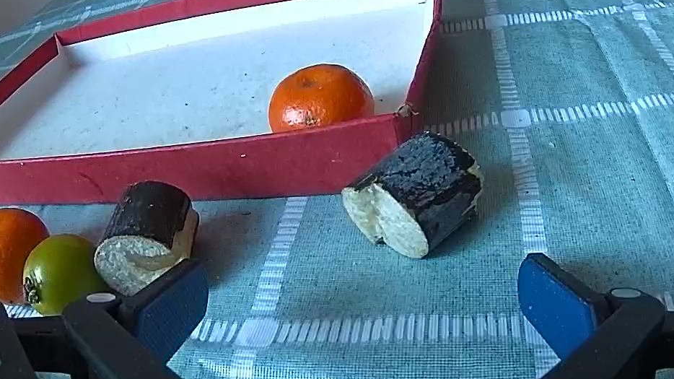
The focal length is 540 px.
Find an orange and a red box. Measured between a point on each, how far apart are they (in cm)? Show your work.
Orange: pixel (323, 94), depth ~ 22.2 cm
Red box: pixel (118, 81), depth ~ 36.4 cm
Gap in the image plane ~ 16.3 cm
Depth gap = 36.4 - 22.2 = 14.2 cm
Total distance = sqrt(gap in the image plane**2 + depth gap**2) = sqrt(16.3**2 + 14.2**2) = 21.6 cm
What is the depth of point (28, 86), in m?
0.37
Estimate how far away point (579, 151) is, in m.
0.20
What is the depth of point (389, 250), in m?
0.19
